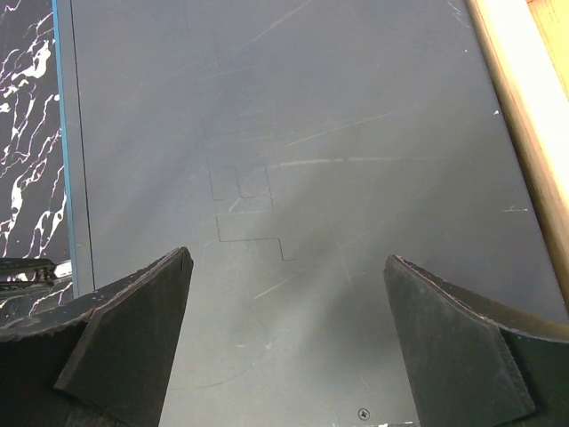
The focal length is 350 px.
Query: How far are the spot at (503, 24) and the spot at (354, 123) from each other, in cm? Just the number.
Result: 8.4
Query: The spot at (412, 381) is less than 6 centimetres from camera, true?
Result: No
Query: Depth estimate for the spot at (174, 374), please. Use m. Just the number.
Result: 0.213
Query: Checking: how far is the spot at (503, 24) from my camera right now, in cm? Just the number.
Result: 16.9
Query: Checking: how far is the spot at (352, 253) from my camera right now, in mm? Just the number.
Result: 187
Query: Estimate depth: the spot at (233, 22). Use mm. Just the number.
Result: 230
